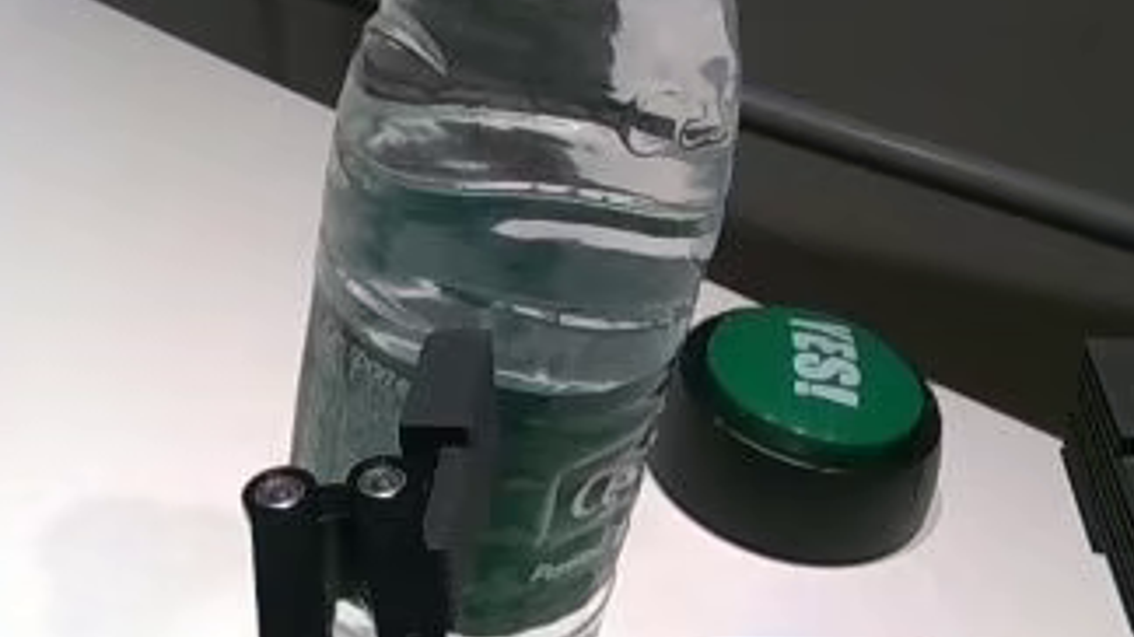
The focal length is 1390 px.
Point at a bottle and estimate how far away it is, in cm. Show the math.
Pixel: (530, 222)
Edge pixels: (339, 98), (726, 194)
Span in the image = sqrt((726 - 339)^2 + (194 - 98)^2) = 399 px
True span: about 5.8 cm
Distance = focal length * true span / span in the image = 1390 * 5.8 / 399 = 20.2 cm
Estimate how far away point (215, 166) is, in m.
0.485
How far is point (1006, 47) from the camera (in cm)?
90.4
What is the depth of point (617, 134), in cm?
18.9
